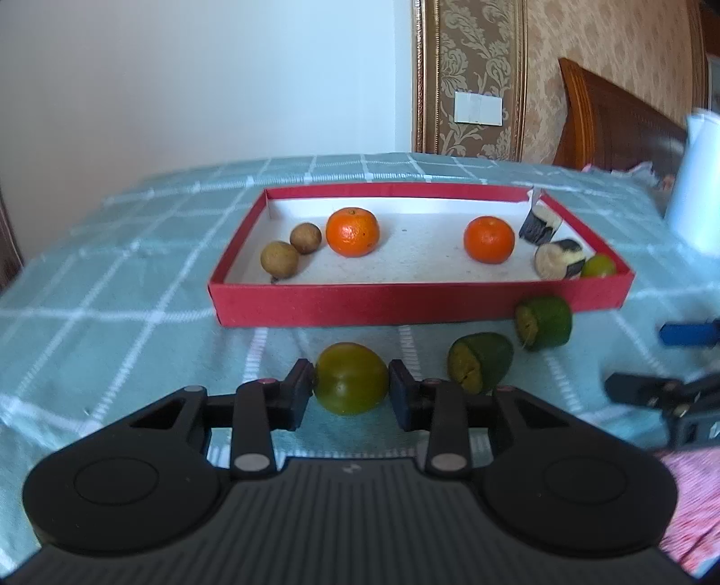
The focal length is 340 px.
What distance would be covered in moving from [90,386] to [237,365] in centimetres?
10.5

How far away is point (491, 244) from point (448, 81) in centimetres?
72.7

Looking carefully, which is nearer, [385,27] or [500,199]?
[500,199]

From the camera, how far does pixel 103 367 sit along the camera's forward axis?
0.573ft

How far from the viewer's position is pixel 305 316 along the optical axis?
0.668 feet

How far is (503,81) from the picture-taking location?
79.2 cm

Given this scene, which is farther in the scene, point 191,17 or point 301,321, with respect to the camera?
point 191,17

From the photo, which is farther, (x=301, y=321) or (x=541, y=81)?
(x=541, y=81)

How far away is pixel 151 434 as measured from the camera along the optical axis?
0.204ft

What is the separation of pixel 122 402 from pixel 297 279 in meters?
0.154

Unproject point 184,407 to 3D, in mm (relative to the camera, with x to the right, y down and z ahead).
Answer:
(-46, 34, 80)

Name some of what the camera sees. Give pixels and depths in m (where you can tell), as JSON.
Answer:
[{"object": "red tray", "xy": [405, 302], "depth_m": 0.197}, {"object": "round green fruit", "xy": [351, 383], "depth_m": 0.140}, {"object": "small green fruit", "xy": [597, 267], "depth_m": 0.216}, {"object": "white jug", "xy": [695, 198]}]

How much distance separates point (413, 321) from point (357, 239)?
8.7 centimetres

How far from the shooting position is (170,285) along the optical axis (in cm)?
25.4

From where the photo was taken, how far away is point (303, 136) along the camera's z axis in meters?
0.817

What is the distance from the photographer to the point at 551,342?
0.176m

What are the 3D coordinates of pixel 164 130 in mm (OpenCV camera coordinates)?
(-473, -391, 690)

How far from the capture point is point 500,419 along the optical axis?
0.261 feet
